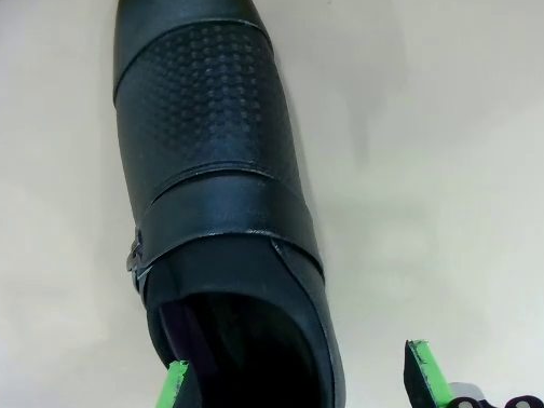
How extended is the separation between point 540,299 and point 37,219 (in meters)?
0.344

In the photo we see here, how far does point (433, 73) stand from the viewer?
0.198m

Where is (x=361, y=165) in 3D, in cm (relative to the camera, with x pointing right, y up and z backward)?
(4.8, 2.1, -21.1)

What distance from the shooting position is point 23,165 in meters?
0.224

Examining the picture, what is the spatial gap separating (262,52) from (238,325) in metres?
0.115

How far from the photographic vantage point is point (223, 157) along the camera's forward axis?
0.139m

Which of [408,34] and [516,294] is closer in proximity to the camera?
[408,34]

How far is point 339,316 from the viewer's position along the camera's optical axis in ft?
0.752

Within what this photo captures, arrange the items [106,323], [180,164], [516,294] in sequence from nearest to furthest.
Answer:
[180,164] < [516,294] < [106,323]

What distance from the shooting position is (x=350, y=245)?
22.0cm

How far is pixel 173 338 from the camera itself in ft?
0.466

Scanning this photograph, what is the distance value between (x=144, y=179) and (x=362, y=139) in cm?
11.6

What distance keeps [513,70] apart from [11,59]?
316 mm

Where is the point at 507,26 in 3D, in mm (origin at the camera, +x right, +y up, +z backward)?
(137, 108, -188)

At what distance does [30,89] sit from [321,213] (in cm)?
20.0

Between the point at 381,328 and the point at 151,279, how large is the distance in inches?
6.11

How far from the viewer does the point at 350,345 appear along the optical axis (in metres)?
0.233

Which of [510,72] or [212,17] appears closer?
[212,17]

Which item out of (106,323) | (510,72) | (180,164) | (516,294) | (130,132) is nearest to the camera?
(180,164)

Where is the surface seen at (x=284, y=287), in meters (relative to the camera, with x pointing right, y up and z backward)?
(0.004, -0.027, -0.124)

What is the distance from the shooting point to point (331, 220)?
0.715 feet

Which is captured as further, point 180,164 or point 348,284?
point 348,284

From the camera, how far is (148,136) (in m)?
0.157
